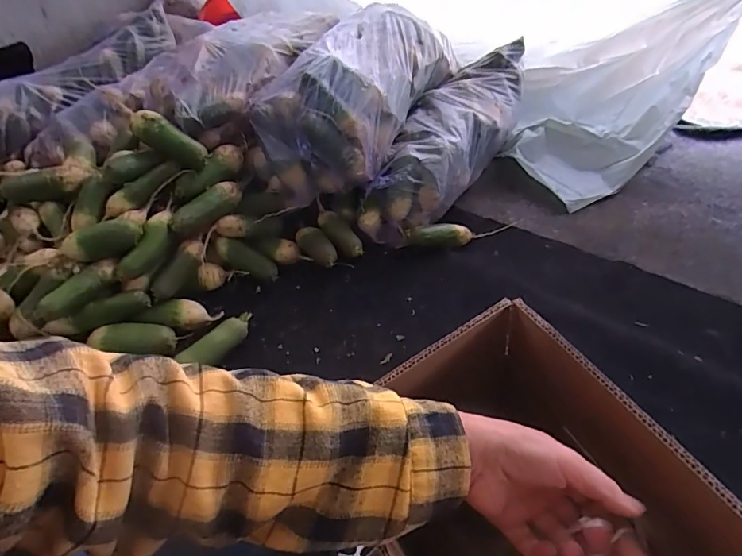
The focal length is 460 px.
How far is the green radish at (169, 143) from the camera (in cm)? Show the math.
Endpoints: (131, 115), (204, 165)
Physical size ~ 19.5 cm
Size in pixels = sqrt((204 - 131)**2 + (165 - 115)**2) = 88 px
Depth = focal length * physical size / size in pixels = 460 * 19.5 / 88 = 101.9 cm
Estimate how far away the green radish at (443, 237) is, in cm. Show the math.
Endpoints: (405, 235), (473, 235)
Physical size ~ 15.8 cm
Size in pixels = 473 - 405 = 68 px
Depth = focal length * physical size / size in pixels = 460 * 15.8 / 68 = 106.9 cm
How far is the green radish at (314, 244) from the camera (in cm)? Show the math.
Endpoints: (299, 228), (333, 265)
Physical size ~ 11.7 cm
Size in pixels = sqrt((333 - 299)**2 + (265 - 228)**2) = 50 px
Depth = focal length * physical size / size in pixels = 460 * 11.7 / 50 = 107.6 cm
